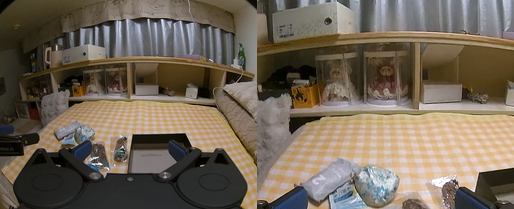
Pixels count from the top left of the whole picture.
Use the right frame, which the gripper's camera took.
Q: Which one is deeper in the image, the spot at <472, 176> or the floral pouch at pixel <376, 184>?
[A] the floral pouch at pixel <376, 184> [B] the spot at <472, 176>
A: [B]
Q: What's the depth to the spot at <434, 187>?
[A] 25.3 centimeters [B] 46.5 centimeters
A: [B]
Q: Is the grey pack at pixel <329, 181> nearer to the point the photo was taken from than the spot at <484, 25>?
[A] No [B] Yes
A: [B]
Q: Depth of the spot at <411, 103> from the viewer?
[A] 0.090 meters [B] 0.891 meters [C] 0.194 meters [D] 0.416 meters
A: [B]
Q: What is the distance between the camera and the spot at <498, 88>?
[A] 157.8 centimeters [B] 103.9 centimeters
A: [B]
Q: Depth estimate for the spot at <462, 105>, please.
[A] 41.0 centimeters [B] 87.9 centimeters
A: [B]
